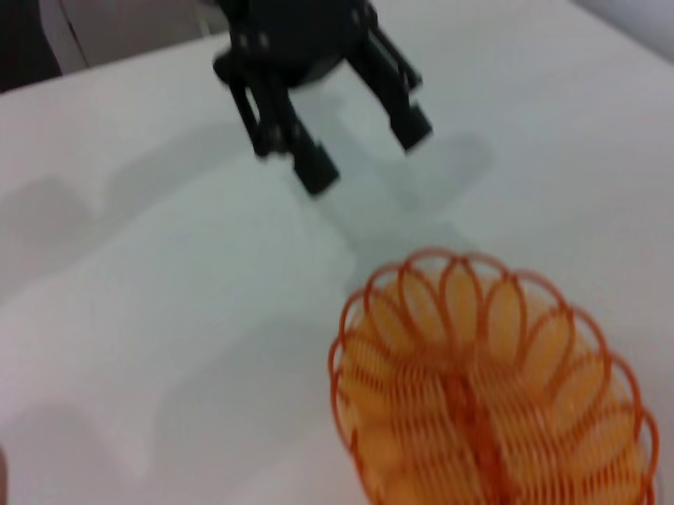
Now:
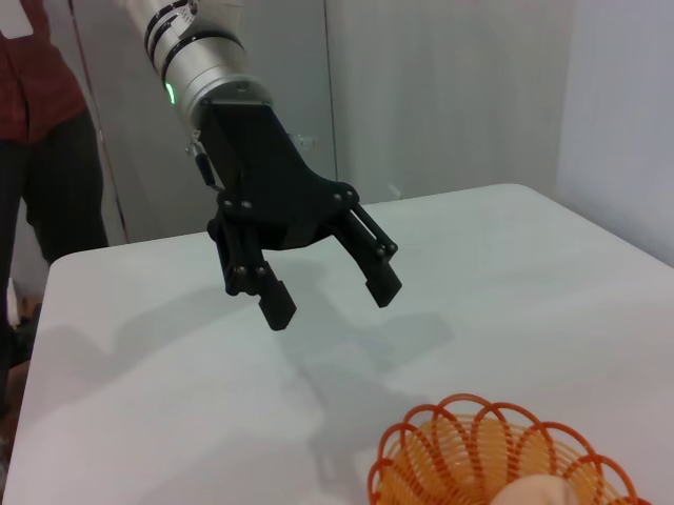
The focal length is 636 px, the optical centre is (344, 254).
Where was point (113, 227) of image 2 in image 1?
[60, 40]
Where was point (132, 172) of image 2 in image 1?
out of view
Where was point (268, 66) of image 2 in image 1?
out of view
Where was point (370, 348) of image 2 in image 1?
[336, 191]
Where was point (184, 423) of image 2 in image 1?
[145, 288]
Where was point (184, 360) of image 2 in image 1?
[139, 217]
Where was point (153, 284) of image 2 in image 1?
[96, 128]
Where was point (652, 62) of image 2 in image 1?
out of view
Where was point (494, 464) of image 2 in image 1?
[464, 320]
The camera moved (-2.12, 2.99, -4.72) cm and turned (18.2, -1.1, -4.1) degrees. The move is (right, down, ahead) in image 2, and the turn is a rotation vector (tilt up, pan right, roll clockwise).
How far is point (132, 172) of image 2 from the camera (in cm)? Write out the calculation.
In image 1: out of view, so can't triangulate
Estimated depth ≈ 206.9 cm
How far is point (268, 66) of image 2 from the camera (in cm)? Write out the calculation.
In image 1: out of view, so can't triangulate
Estimated depth ≈ 199.1 cm
